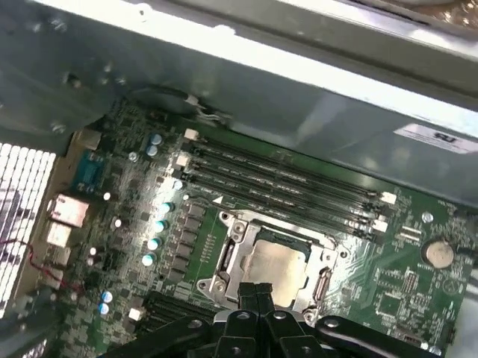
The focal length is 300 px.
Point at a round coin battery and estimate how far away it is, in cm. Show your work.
Location: (439, 254)
Opposite edges: (422, 254), (454, 254)
Size in the image = 454 - 422 = 32 px
Actual size ≈ 2.3 cm
Distance from the camera = focal length × actual size / size in the image = 300 × 2.3 / 32 = 21.6 cm
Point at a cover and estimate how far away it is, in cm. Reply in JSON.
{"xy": [226, 257], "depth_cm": 22.1}
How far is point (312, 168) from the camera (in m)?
0.224
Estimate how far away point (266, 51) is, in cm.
7.8
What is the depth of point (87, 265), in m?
0.224
